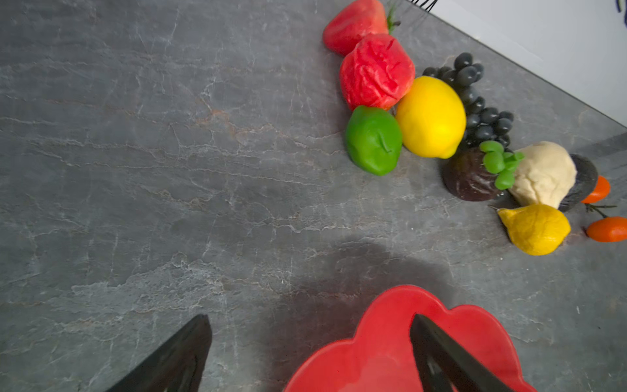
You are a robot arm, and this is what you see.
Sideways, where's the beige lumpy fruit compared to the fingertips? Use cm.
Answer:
right: 28.6
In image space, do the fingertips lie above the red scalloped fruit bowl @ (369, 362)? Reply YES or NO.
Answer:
YES.
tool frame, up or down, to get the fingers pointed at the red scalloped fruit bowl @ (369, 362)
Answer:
down
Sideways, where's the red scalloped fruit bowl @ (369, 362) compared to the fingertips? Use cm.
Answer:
right: 5.4
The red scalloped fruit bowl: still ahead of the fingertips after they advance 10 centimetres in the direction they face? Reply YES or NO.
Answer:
NO.
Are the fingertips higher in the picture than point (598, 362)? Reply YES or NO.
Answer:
YES.
